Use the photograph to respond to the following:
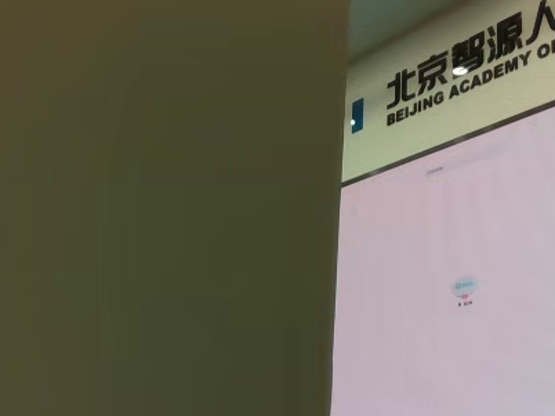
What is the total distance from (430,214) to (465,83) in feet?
2.631

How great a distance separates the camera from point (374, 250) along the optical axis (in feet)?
17.003

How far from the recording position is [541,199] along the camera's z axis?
4393mm

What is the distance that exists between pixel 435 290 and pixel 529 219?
2.308 ft

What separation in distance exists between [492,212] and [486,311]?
0.540 meters

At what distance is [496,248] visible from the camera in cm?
455.3

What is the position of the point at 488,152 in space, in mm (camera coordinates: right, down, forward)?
(1157, -301, 4713)

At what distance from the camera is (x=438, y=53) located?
5.262m

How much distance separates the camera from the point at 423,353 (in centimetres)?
491.7

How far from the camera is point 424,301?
4.886 metres

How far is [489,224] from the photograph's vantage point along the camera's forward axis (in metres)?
4.602

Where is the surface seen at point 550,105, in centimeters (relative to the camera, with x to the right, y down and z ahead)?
(142.9, -53.3, 453.7)

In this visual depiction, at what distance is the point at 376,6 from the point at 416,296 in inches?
74.96

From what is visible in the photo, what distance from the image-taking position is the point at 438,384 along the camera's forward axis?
488.6 centimetres

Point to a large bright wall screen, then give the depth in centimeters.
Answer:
[504, 289], 451.2 centimeters
